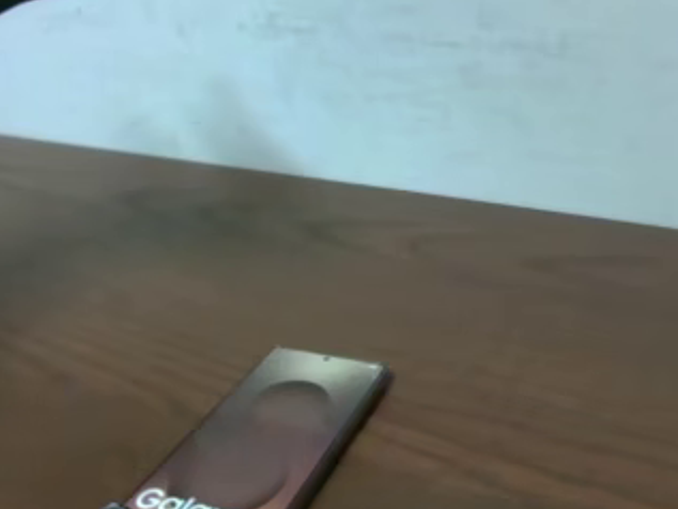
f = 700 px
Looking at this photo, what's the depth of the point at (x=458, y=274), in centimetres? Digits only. 51.8
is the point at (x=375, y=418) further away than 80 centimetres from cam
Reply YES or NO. NO
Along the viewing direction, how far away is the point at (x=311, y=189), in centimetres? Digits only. 69.0
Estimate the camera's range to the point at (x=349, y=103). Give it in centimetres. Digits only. 66.0
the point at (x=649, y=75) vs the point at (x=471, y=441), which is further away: point at (x=649, y=75)
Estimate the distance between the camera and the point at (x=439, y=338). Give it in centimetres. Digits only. 44.2
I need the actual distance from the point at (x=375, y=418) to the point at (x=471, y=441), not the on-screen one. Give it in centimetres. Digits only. 5.5
